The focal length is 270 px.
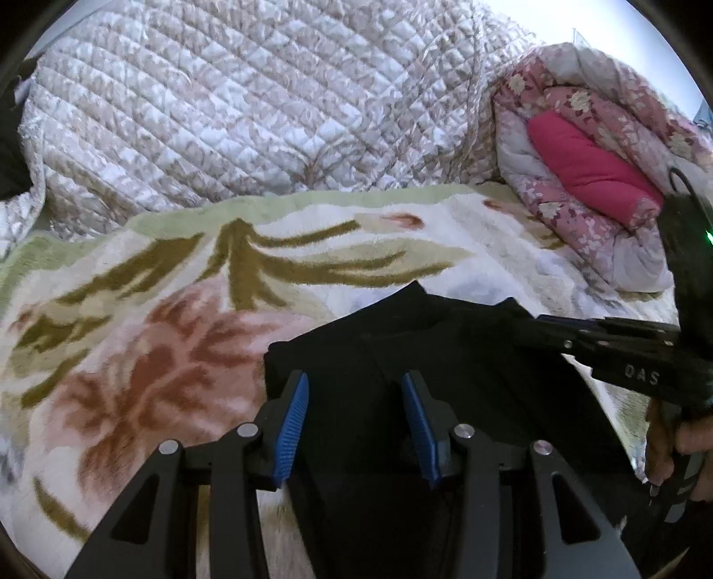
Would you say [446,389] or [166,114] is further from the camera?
[166,114]

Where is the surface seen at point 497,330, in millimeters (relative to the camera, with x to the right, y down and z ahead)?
(92, 15, 155)

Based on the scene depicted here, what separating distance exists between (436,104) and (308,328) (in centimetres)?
43.6

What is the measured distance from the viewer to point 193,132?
274mm

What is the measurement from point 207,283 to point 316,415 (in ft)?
0.560

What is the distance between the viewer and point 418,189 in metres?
0.404

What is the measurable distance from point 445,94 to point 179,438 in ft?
1.858

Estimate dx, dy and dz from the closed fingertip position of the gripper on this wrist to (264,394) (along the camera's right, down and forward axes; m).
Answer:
(-0.053, 0.019, 0.026)

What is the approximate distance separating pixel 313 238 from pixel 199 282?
0.123 m

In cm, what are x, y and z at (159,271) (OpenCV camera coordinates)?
(-20.3, -3.6, 23.6)

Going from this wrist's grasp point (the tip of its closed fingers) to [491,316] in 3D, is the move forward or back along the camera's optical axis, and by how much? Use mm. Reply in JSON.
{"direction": "forward", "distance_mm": 32}

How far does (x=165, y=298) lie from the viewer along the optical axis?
210mm

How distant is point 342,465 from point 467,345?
9.5cm

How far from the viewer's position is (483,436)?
0.069m

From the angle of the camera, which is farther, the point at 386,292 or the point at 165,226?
the point at 165,226

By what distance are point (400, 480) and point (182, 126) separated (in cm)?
44.3

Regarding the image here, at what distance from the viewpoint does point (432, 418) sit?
8.2cm

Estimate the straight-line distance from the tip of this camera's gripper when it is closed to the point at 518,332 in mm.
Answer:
111

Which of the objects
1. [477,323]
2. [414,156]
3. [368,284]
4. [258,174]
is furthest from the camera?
[414,156]

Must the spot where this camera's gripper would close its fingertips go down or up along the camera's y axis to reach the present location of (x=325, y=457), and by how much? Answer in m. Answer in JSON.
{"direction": "down", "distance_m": 0.030}

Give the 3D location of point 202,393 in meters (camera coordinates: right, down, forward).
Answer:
(-0.094, 0.055, 0.148)

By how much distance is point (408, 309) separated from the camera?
194mm

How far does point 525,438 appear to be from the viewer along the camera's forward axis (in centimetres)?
11.5

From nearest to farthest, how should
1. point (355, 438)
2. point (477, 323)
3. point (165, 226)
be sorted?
point (355, 438), point (477, 323), point (165, 226)

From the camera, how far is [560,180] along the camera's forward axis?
0.349m

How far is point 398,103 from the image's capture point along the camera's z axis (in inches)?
13.01

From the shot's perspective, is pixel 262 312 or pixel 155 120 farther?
pixel 155 120
